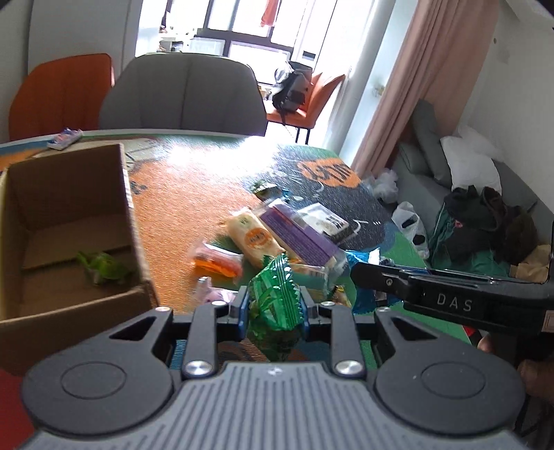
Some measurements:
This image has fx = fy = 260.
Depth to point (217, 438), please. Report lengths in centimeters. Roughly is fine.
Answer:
I'd say 4 cm.
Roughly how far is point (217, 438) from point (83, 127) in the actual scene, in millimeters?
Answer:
It comes to 957 mm.
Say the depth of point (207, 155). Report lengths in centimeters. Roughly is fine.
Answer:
Roughly 46 cm from the viewpoint.
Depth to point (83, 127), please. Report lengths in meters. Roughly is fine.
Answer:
It's 0.64 m away.
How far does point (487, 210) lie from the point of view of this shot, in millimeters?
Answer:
It's roughly 1187 mm from the lens.
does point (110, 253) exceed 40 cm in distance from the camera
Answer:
no
